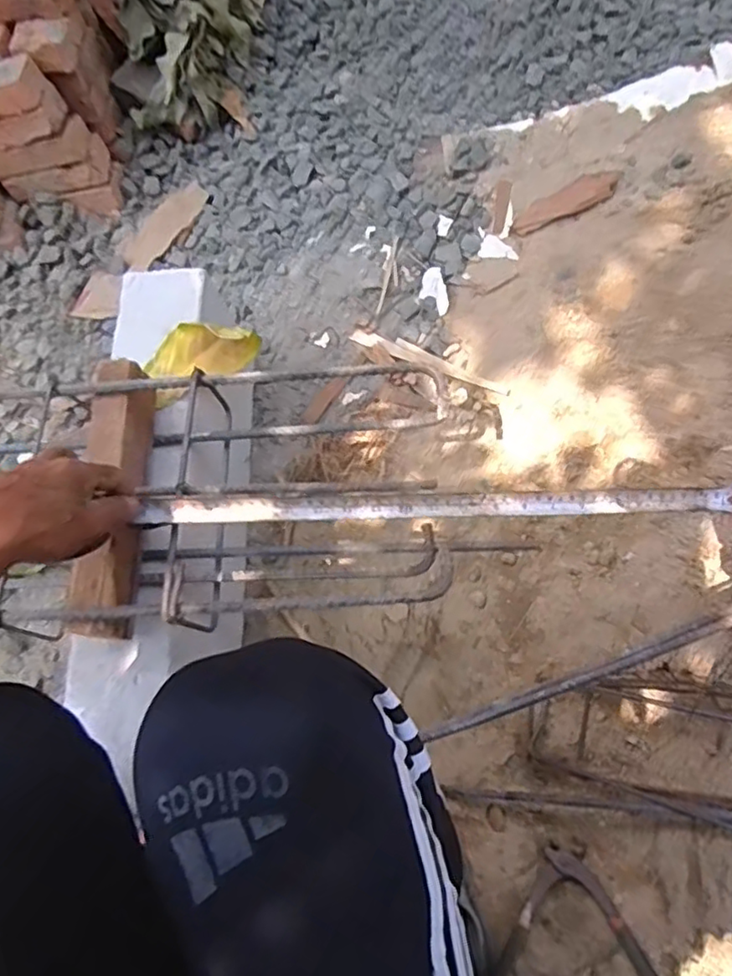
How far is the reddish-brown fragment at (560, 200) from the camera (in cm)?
93.4
